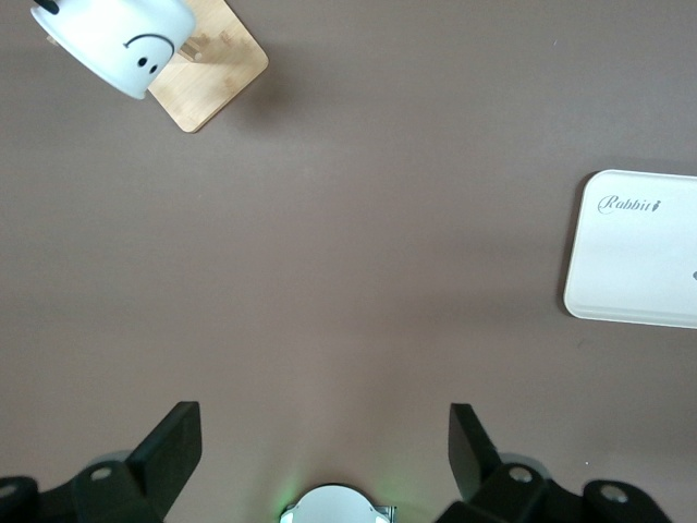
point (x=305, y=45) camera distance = 58.5 cm
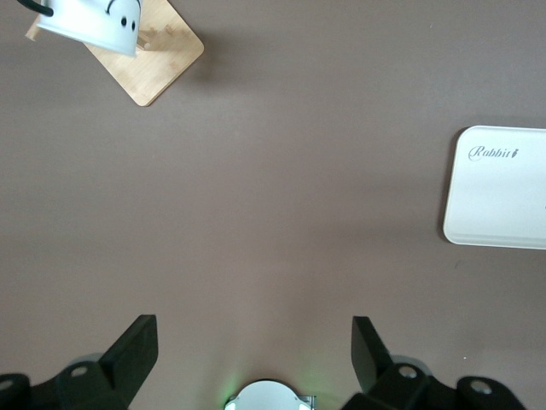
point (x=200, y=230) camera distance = 65.2 cm
